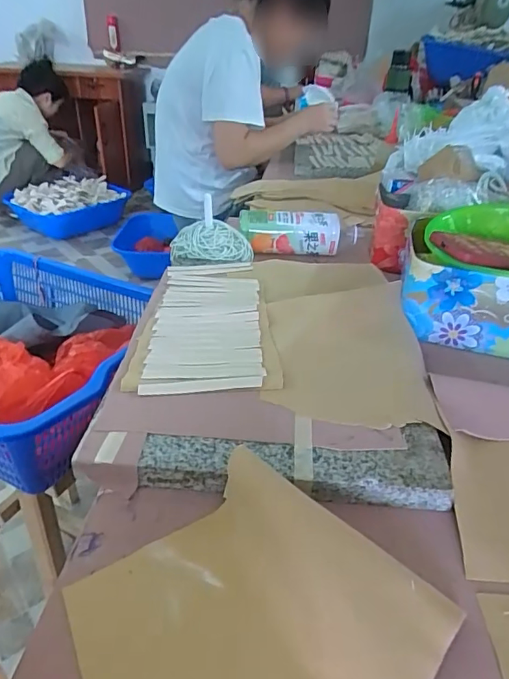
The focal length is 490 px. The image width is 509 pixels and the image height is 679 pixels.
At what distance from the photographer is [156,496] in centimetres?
39.2

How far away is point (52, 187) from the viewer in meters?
2.642

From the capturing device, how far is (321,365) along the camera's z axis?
0.495 meters

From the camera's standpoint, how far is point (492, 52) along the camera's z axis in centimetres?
189.1

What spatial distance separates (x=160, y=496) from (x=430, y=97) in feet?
6.353

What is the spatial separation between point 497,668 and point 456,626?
0.109 ft

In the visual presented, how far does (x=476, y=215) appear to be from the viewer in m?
0.664

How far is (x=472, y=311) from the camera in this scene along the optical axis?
0.554 metres

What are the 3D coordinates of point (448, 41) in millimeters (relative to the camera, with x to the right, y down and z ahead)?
(833, -1280, 2110)

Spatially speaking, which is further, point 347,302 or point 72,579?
point 347,302

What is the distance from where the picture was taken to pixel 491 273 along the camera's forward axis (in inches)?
20.85

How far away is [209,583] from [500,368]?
1.383 feet

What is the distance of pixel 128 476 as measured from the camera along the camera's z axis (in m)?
0.389

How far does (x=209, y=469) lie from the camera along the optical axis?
385 millimetres

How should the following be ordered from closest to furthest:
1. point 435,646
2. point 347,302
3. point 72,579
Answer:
point 435,646 < point 72,579 < point 347,302

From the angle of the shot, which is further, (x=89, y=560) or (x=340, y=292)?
(x=340, y=292)

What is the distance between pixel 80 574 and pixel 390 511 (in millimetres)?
233

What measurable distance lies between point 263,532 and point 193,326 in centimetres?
27.7

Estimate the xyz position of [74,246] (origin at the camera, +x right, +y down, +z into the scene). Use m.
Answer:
(-0.923, -0.474, 2.514)

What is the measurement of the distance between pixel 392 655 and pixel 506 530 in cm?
15.2

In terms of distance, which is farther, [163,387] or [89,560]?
[163,387]

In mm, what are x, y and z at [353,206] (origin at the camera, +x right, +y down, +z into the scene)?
(201, -269, 995)

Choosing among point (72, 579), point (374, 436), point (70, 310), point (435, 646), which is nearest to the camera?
point (435, 646)
